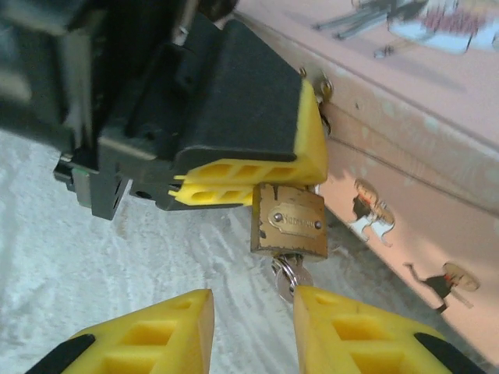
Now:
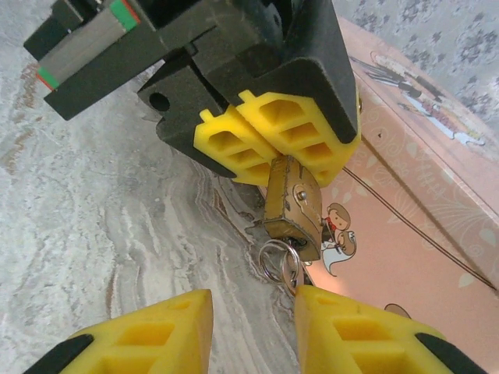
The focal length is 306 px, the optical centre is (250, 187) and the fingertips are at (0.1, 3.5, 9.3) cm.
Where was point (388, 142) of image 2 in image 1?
[367, 110]
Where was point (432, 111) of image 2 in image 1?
[439, 24]
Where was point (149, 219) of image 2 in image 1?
[221, 235]
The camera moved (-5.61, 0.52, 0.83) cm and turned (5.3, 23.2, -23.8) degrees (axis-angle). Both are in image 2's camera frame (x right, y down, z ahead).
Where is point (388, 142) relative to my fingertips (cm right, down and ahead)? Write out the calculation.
Match in image 1: (367, 110)
Lens distortion: small
Corrected for the turn = (367, 110) rotated by (-5.3, -23.2, 23.8) degrees = (254, 168)
Parallax in x = 254 − 388 = -134 px
Pixels from centre = 254 − 250 = 4 px
Depth = (focal length × move right − pixels from centre × move ahead) ÷ parallax = (306 × (-5.61) − 4 × 0.83) ÷ (-134) = (-1716.66 − 3.32) ÷ (-134) = -1719.98 ÷ (-134) = 12.8 cm
Right of the camera = (x − centre x) × depth ÷ focal length = (388 − 250) × 12.8 ÷ 306 = 5.8 cm
Down from the camera = (y − centre y) × depth ÷ focal length = (142 − 187) × 12.8 ÷ 306 = -1.9 cm
From the fingertips = (right, down, depth) − fingertips = (5.8, -1.9, 12.8) − (0.1, 3.5, 9.3) = (5.7, -5.4, 3.5) cm
Would closing now pinch that exact spot? no
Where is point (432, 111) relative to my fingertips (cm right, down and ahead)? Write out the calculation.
Match in image 1: (439, 24)
Lens distortion: small
Corrected for the turn = (439, 24) rotated by (-5.3, -23.2, 23.8) degrees = (328, 131)
Parallax in x = 328 − 432 = -104 px
Pixels from centre = 328 − 250 = 78 px
Depth = (focal length × move right − pixels from centre × move ahead) ÷ parallax = (306 × (-5.61) − 78 × 0.83) ÷ (-104) = (-1716.66 − 64.74) ÷ (-104) = -1781.4 ÷ (-104) = 17.1 cm
Right of the camera = (x − centre x) × depth ÷ focal length = (432 − 250) × 17.1 ÷ 306 = 10.2 cm
Down from the camera = (y − centre y) × depth ÷ focal length = (111 − 187) × 17.1 ÷ 306 = -4.2 cm
From the fingertips = (right, down, depth) − fingertips = (10.2, -4.2, 17.1) − (0.1, 3.5, 9.3) = (10.1, -7.7, 7.8) cm
Would closing now pinch that exact spot? no
